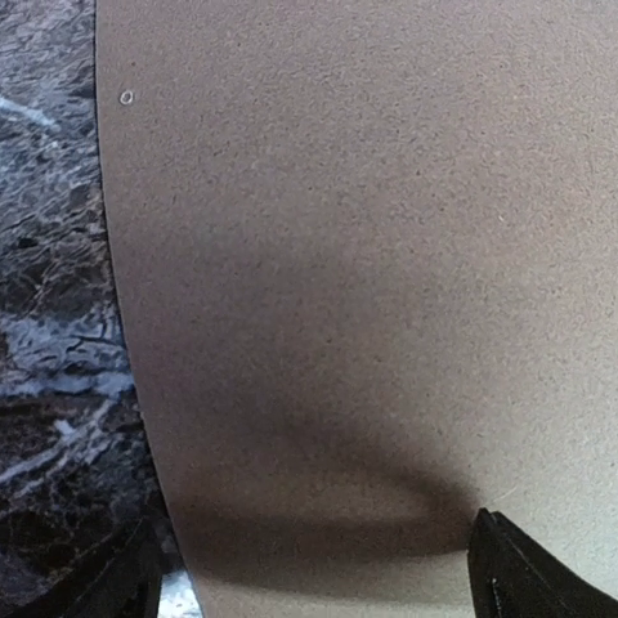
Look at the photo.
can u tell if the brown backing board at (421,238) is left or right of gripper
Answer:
right
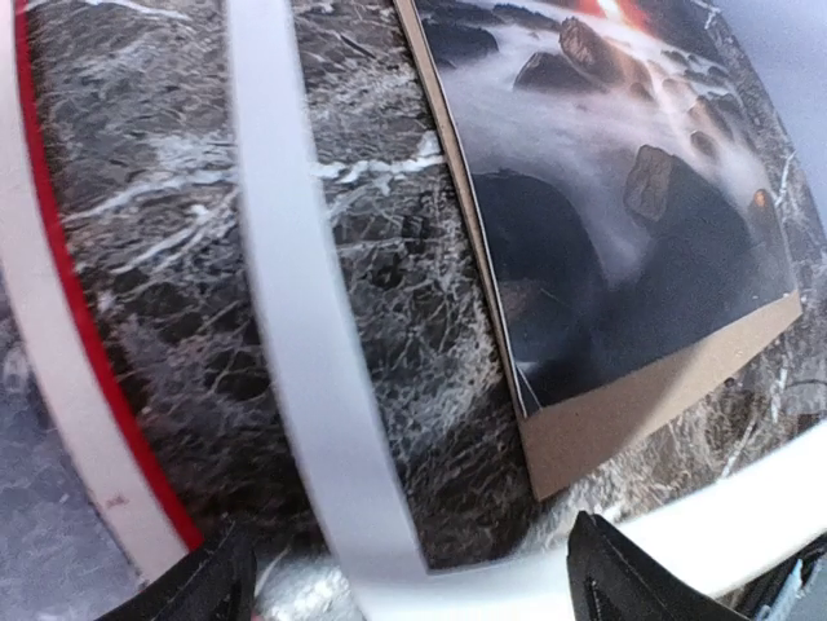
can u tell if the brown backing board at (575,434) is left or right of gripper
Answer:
right
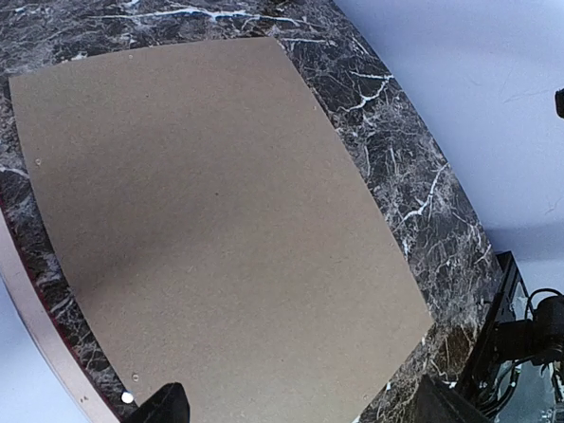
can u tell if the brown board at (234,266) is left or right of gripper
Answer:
left
